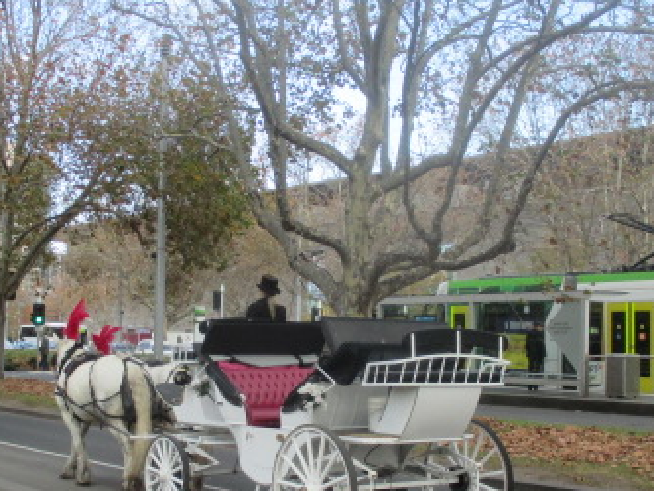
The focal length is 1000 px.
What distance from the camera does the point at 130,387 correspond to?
1063cm

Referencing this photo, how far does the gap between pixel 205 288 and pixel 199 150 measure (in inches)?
1417

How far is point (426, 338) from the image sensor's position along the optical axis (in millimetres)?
7897

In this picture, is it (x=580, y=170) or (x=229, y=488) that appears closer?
(x=229, y=488)

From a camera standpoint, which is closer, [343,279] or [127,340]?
[343,279]

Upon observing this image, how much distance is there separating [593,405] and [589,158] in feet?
31.3

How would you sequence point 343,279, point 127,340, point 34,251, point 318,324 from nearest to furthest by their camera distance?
point 318,324 → point 343,279 → point 34,251 → point 127,340

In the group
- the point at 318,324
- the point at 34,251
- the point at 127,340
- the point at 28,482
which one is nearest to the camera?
the point at 318,324

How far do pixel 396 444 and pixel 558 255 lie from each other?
95.9 ft

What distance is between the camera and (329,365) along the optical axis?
819cm

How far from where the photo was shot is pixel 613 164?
31335mm

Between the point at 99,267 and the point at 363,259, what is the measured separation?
129 ft

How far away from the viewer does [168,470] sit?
31.0ft

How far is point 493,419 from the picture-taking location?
1925cm

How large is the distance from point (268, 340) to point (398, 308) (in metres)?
22.0

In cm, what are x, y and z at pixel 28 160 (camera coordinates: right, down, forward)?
(-837, -235, 2829)

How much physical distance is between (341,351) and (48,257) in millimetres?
27516

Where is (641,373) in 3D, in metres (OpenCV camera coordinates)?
(7.82, 3.19, 24.79)

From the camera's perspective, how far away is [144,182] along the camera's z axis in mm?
26816

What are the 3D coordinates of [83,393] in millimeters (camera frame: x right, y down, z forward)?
(-2750, 1671, 11207)

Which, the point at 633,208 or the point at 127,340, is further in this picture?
the point at 127,340

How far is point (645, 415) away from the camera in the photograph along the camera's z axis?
22201mm

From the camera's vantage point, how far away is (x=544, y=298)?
2718cm
